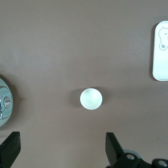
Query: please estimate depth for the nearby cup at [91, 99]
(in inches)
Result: approx. 22.8 in
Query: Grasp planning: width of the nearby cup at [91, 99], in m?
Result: approx. 0.085 m
